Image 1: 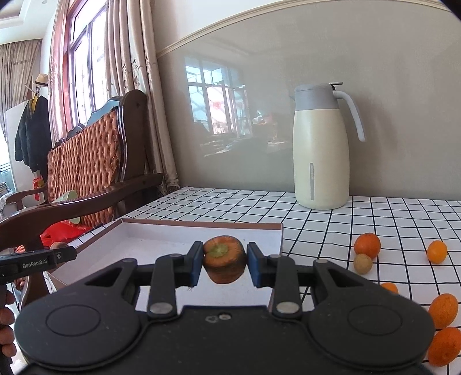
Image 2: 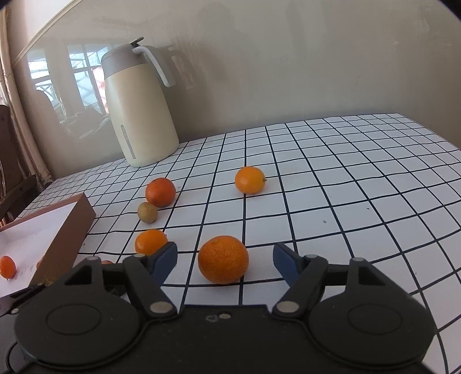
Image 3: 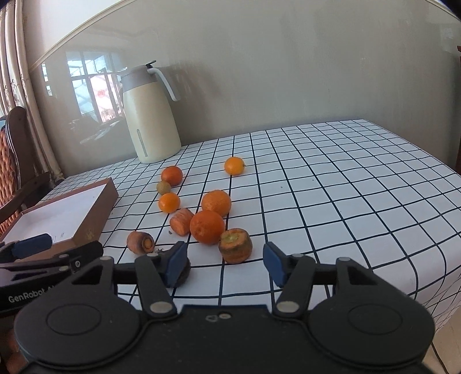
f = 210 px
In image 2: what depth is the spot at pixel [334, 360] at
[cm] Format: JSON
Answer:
{"answer_cm": 3.5}
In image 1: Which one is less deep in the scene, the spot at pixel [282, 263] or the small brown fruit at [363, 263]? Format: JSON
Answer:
{"answer": "spot at pixel [282, 263]"}
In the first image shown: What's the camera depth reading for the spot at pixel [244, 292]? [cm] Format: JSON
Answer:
{"answer_cm": 24.9}
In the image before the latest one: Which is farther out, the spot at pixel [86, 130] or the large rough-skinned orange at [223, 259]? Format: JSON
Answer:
{"answer": "spot at pixel [86, 130]"}
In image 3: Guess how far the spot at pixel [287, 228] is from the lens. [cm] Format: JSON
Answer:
{"answer_cm": 23.9}
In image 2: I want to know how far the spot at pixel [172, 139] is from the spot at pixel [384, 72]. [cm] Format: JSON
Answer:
{"answer_cm": 56.2}
